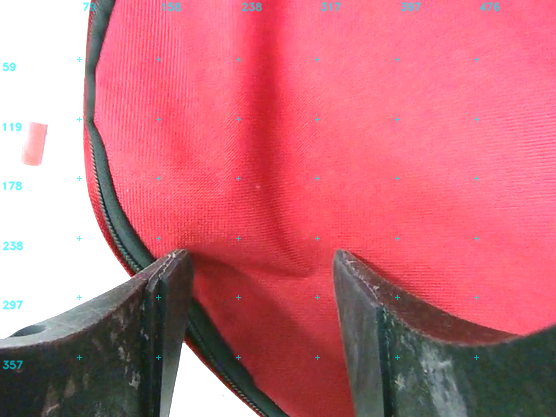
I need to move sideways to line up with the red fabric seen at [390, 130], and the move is 1.9 in right.
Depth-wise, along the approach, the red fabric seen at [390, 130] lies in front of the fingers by 1.2 in.
